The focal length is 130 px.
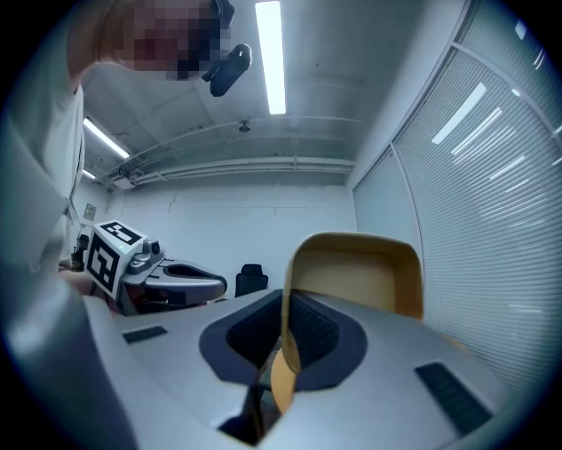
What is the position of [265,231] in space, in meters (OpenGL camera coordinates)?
(-0.266, -0.110, -2.355)

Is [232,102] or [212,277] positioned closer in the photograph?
[212,277]

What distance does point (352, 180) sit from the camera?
210.1 centimetres

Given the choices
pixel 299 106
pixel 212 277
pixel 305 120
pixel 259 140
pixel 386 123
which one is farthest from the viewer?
pixel 259 140

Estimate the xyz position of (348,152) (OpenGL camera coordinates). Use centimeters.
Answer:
(126.2, 136.8, -217.5)

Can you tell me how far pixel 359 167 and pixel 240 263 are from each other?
252.4 centimetres

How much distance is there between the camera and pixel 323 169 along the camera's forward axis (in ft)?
7.13

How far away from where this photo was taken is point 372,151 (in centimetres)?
142.9

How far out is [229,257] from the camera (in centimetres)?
227.9

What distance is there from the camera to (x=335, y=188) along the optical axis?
8.139 feet

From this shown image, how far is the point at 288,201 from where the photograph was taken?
2484 mm

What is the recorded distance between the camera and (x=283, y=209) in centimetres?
244.7

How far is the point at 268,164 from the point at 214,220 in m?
1.49

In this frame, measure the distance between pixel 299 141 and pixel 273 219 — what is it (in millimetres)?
1654

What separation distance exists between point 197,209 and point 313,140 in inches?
110.50

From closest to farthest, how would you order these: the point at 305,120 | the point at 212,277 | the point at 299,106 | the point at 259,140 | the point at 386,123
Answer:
the point at 212,277
the point at 386,123
the point at 299,106
the point at 305,120
the point at 259,140

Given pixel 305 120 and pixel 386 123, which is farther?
pixel 305 120

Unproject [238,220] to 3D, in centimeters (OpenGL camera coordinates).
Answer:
(-79.9, 8.2, -246.0)

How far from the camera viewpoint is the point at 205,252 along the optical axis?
234.4cm

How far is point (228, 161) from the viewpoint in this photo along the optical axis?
213.1cm

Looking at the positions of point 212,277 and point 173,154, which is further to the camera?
point 173,154

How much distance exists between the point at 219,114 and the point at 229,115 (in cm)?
19.7

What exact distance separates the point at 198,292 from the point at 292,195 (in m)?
2.47
